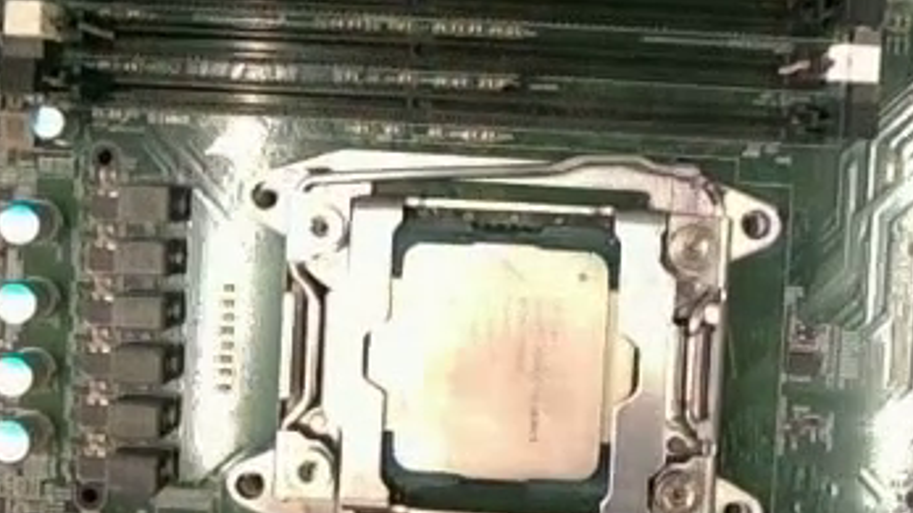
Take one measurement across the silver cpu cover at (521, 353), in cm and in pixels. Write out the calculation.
Real size: about 8.2 cm
Edges: (283, 338), (722, 367)
Apparent size = sqrt((722 - 283)^2 + (367 - 338)^2) = 440 px
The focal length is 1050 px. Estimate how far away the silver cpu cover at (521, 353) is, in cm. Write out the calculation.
Distance = focal length * real size / apparent size = 1050 * 8.2 / 440 = 19.6 cm
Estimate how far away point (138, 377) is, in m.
0.197
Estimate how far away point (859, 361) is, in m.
0.200
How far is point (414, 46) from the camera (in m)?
0.198
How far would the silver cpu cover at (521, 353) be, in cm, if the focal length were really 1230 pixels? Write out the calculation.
Distance = focal length * real size / apparent size = 1230 * 8.2 / 440 = 22.9 cm
